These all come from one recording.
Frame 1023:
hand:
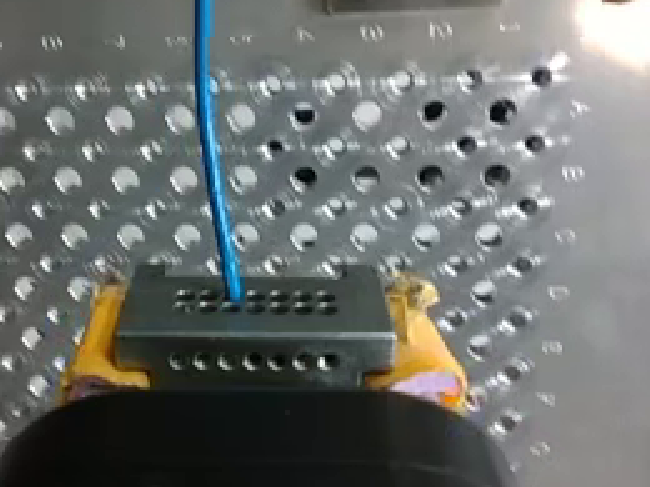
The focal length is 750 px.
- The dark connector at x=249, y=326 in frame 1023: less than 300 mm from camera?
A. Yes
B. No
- A.
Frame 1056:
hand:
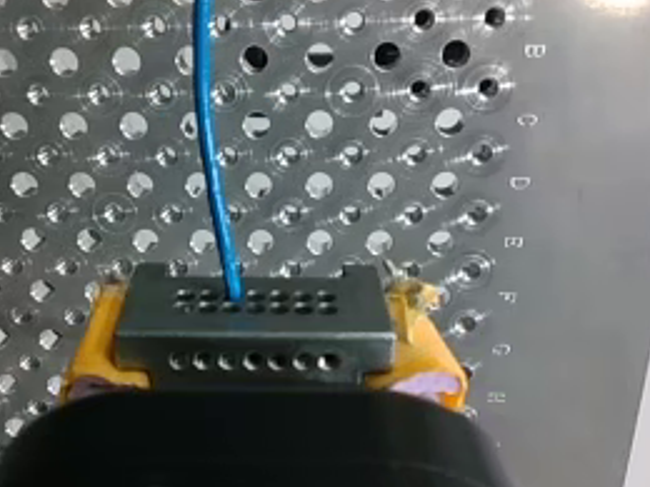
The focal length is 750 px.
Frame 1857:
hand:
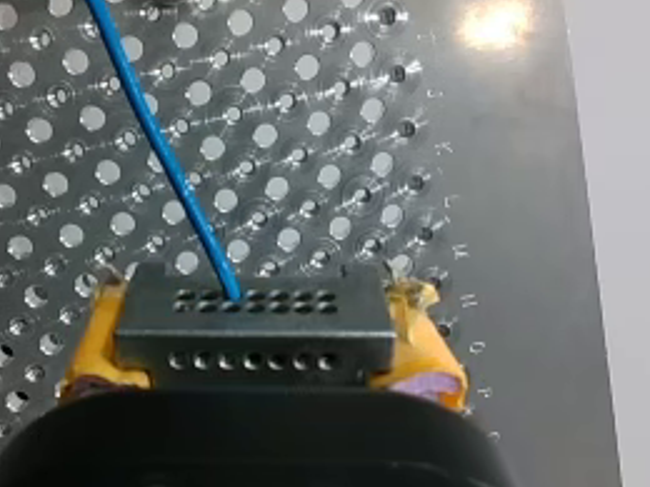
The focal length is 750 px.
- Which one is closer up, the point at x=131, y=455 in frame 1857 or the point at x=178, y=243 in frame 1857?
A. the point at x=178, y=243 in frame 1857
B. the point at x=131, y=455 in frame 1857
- B.
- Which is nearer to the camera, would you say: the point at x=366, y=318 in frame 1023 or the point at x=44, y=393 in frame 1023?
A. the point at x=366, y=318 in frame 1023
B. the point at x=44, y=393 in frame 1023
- A.
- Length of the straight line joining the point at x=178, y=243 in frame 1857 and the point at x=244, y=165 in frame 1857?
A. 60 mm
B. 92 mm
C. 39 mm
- C.
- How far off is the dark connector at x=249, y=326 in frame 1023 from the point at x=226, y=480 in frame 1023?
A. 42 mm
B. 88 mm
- A.
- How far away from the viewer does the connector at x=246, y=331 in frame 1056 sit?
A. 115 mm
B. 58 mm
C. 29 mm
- A.
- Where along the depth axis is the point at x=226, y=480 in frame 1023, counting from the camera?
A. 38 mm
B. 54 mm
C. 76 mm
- C.
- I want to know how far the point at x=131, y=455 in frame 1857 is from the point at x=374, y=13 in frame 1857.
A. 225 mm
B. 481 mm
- A.
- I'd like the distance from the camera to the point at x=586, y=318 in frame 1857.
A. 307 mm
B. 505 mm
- A.
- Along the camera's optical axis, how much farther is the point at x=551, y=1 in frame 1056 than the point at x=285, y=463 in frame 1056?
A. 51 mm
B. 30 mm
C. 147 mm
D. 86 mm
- C.
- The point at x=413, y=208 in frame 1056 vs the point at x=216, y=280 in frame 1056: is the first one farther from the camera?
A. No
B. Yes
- B.
